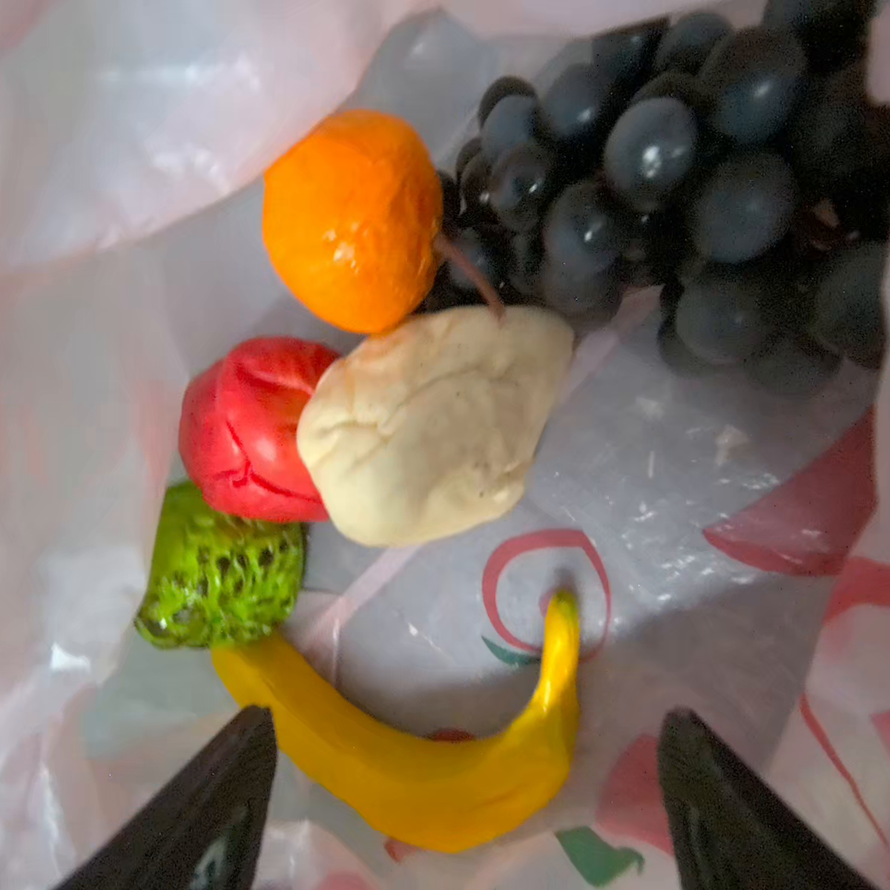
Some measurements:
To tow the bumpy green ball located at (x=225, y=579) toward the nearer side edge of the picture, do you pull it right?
no
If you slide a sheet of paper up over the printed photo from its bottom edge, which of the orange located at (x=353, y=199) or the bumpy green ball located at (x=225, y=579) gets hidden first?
the bumpy green ball
